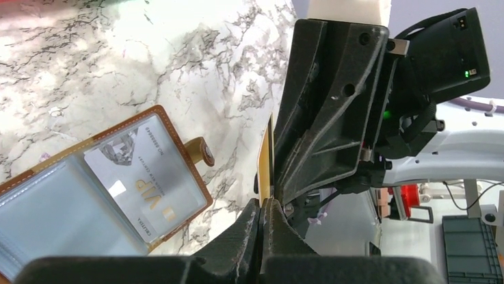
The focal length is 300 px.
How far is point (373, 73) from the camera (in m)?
0.194
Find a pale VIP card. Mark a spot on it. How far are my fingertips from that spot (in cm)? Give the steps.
Where the fingertips would meet: pixel (264, 205), depth ≈ 14.9 cm
Pale VIP card: pixel (137, 164), depth ≈ 23.1 cm
Ahead = object depth - fingertip depth = 23.1 - 14.9 = 8.2 cm
Right of the fingertips ≈ -10.3 cm
Down from the fingertips ≈ -2.1 cm
Distance = √(ahead² + right² + down²) = √(8.2² + (-10.3)² + (-2.1)²) = 13.3 cm
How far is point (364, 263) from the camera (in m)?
0.034
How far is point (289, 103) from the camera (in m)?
0.194
